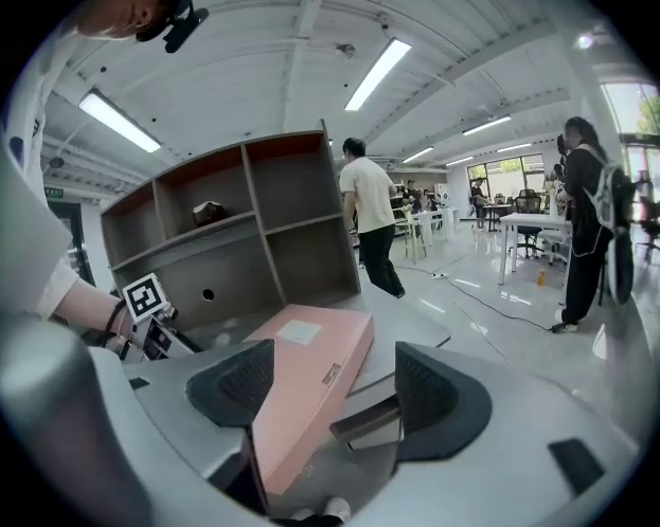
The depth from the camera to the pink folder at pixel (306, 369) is 21cm.
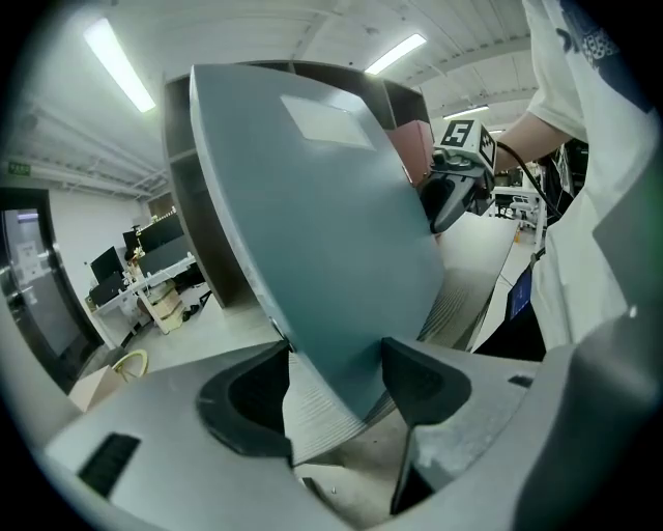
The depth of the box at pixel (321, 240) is 9cm.
